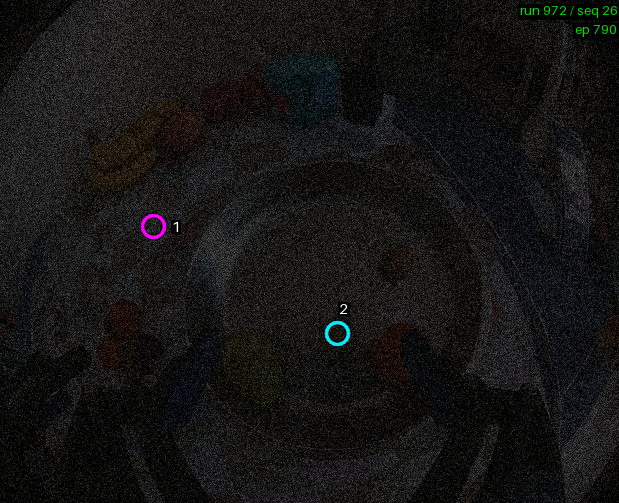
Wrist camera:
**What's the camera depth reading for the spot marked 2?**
147 millimeters

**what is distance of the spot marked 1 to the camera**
243 millimeters

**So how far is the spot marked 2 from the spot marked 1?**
247 millimeters

